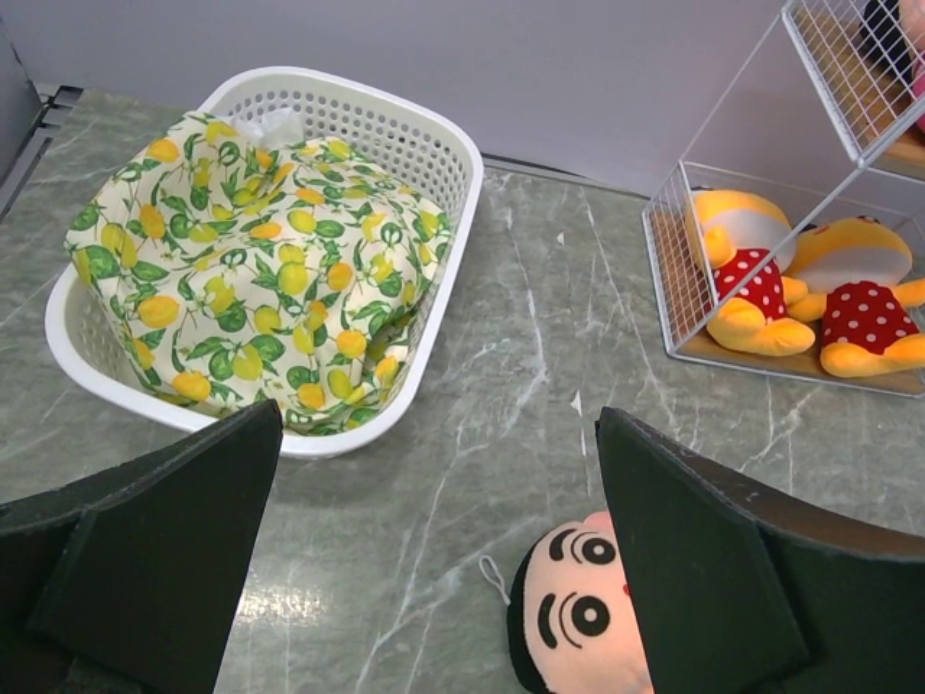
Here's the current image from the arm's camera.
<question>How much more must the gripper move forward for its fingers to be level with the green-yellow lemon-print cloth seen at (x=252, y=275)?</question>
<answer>20.1 centimetres.</answer>
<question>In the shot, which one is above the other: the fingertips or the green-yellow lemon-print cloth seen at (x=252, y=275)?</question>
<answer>The green-yellow lemon-print cloth seen at (x=252, y=275).</answer>
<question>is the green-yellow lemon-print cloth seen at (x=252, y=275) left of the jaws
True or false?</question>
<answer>true</answer>
